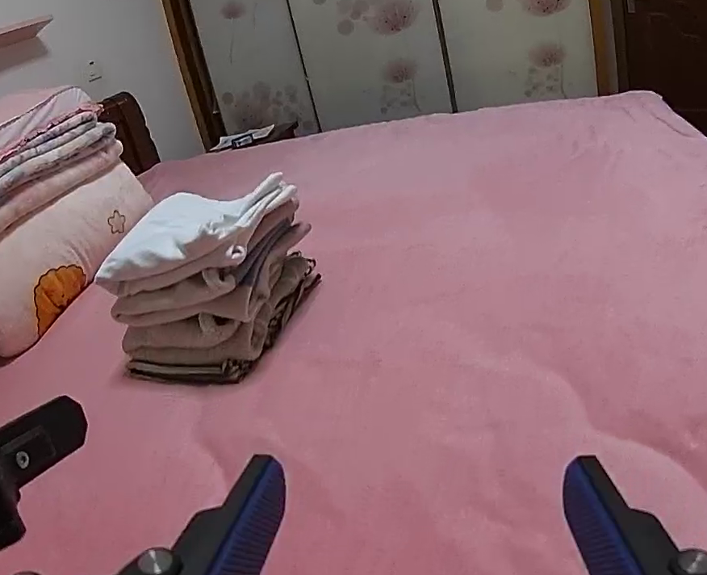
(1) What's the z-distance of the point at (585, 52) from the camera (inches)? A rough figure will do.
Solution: 77 inches
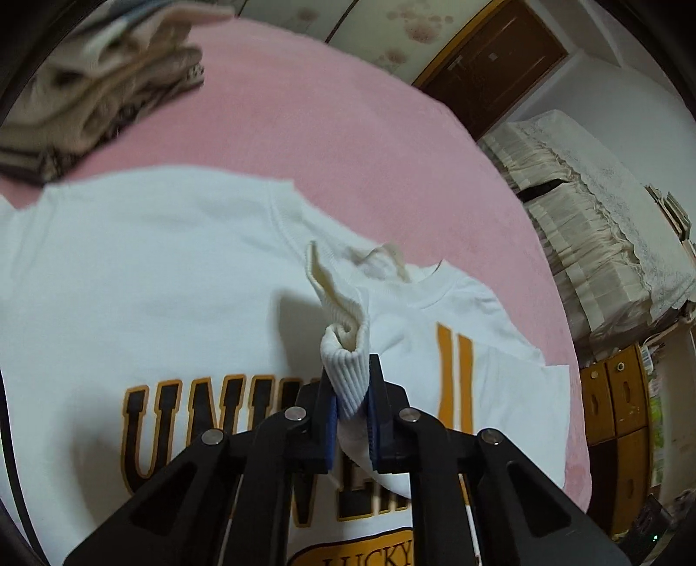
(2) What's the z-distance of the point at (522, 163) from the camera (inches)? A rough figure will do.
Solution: 47 inches
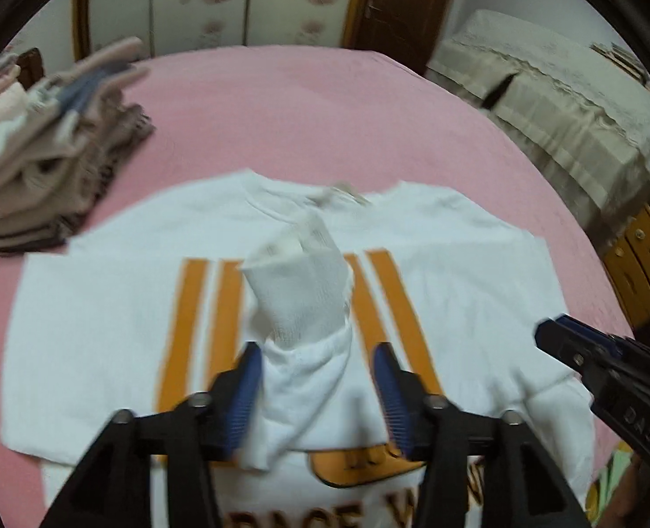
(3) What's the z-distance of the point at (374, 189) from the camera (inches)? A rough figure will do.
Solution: 11 inches
